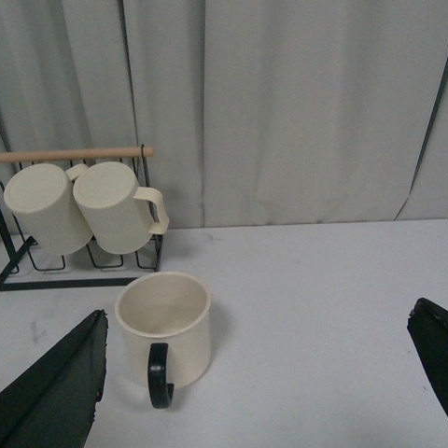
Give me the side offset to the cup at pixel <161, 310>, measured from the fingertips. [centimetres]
Should be 6.8 centimetres left.
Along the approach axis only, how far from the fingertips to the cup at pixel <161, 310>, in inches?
Approx. 9.9 inches.
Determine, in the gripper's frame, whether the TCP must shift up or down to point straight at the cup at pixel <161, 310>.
Shift down.
